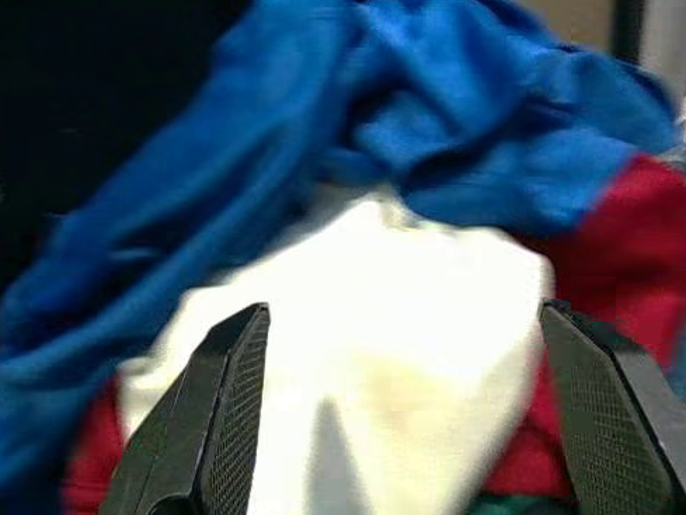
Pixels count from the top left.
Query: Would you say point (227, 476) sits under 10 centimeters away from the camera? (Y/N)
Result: Y
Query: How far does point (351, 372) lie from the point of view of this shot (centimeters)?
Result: Around 16.3 centimeters
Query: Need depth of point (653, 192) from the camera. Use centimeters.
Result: Around 19.6 centimeters
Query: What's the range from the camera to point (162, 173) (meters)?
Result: Around 0.184 meters
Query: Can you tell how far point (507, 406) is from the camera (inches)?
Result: Around 6.0 inches
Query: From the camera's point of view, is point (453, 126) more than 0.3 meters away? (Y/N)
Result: N
